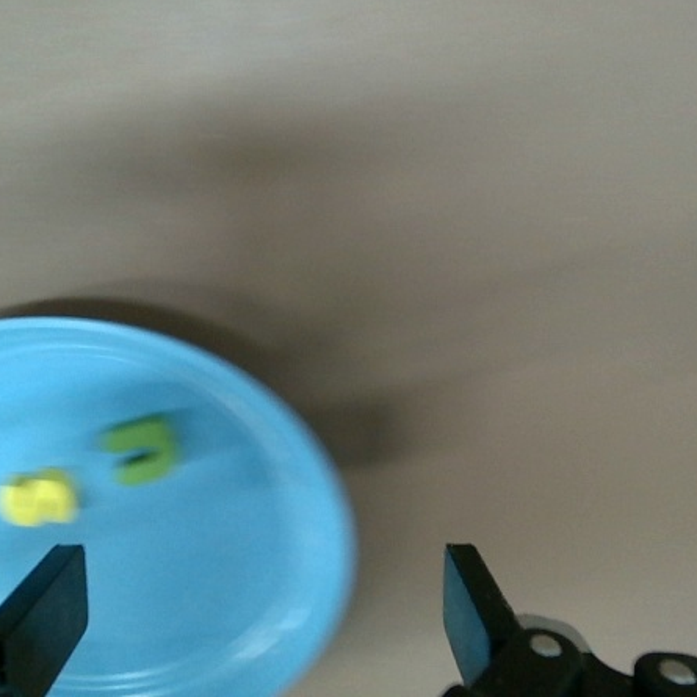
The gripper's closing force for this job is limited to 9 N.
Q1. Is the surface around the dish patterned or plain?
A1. It is plain, with only soft shadows across it.

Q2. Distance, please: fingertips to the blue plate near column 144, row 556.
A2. The fingertips are 9.8 cm from the blue plate near column 144, row 556.

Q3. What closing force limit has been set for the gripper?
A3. 9 N

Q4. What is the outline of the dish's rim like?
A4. The rim is curved and looks round.

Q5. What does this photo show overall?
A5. A round blue plate sits on a plain pale surface, with a small green piece and a small yellow piece on it. Two dark gripper fingers reach in at the bottom of the view. The picture is somewhat blurry, and soft shadows fall across the surface.

